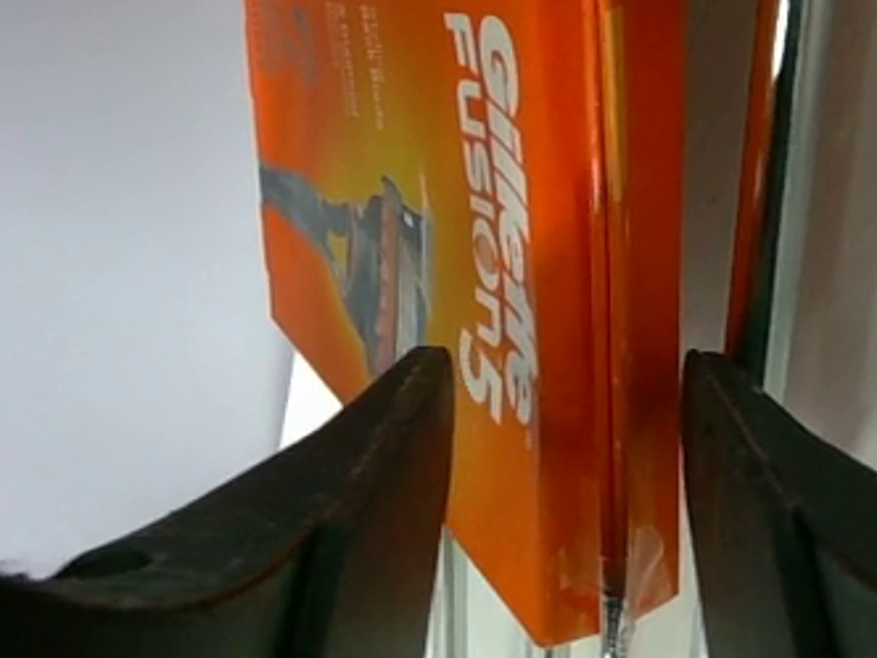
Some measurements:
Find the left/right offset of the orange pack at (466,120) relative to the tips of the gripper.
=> Left by 1.2 cm.
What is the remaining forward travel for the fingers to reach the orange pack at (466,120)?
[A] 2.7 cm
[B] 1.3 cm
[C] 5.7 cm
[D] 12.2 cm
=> [A] 2.7 cm
